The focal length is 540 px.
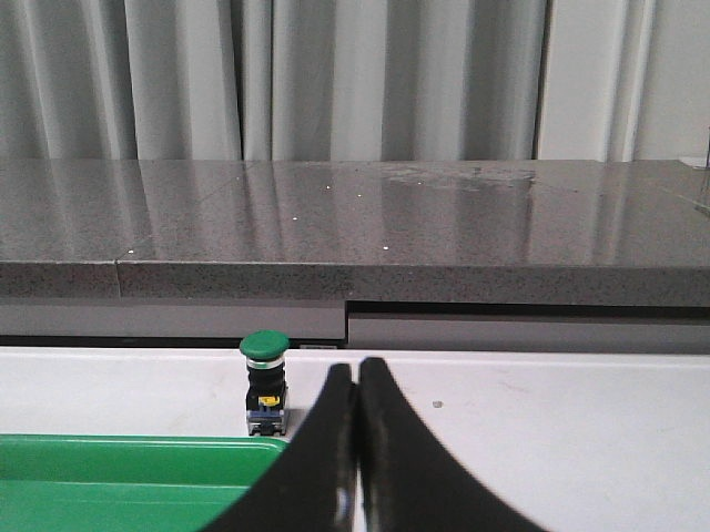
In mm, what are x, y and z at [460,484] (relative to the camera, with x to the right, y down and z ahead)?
(14, 29, 70)

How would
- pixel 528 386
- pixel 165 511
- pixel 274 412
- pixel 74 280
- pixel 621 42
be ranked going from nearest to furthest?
pixel 165 511, pixel 274 412, pixel 528 386, pixel 74 280, pixel 621 42

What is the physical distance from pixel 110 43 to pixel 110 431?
879 mm

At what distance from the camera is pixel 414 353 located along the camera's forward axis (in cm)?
56.5

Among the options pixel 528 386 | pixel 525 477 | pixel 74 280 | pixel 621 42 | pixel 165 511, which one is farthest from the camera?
pixel 621 42

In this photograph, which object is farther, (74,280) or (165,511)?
(74,280)

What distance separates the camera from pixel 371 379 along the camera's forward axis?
0.102 m

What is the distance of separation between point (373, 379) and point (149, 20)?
1.135 m

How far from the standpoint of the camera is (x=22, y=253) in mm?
570

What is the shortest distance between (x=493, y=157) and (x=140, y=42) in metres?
0.735

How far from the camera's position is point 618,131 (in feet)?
3.501

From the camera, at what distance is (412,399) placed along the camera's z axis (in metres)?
0.487

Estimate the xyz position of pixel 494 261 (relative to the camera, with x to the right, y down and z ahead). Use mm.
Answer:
(141, 8, 539)

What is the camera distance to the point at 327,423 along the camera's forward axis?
0.086 meters

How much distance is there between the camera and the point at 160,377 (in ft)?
1.716

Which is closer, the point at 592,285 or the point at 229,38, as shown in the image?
the point at 592,285

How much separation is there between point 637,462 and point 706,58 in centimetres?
90.9

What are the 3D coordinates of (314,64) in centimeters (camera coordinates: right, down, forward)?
(-7.4, -37.6, 109.5)

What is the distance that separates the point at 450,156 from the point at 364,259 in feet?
2.113

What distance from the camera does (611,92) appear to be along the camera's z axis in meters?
1.034

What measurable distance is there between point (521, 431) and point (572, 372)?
0.385 feet

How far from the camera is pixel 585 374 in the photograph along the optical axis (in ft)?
1.726
